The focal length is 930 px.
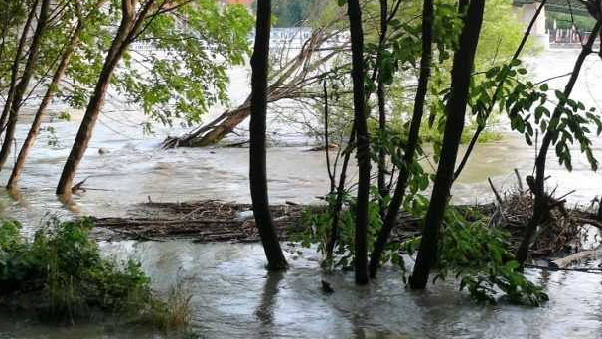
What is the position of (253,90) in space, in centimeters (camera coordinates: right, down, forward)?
(-41, -69, 822)

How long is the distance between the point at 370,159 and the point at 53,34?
8.41 metres

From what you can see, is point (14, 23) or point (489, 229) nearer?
point (489, 229)

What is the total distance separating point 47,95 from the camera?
49.3 ft

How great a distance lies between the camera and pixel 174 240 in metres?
10.6

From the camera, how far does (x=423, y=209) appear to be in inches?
334

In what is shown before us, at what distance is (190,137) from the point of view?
85.1ft

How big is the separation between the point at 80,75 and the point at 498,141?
49.4 feet

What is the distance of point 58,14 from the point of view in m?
14.4

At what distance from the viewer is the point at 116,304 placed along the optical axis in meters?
7.07

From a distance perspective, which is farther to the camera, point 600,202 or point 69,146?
point 69,146

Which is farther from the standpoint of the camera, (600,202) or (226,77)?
(226,77)

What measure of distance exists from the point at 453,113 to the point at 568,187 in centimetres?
1116

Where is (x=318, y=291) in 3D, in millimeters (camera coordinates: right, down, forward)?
(156, 1093, 8289)

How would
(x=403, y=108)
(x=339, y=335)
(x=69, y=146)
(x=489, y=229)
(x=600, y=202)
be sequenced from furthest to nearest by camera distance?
(x=69, y=146), (x=403, y=108), (x=600, y=202), (x=489, y=229), (x=339, y=335)

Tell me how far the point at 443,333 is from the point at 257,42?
9.89ft

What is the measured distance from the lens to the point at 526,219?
1061 centimetres

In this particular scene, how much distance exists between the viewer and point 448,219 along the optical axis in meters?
8.34

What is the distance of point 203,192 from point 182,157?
22.6 ft

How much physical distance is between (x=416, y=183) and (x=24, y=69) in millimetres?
8897

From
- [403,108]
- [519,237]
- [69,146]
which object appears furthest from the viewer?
[69,146]

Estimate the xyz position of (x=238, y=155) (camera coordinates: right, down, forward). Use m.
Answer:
(-1.55, -0.35, 23.32)

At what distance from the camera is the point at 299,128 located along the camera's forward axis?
27.4 m
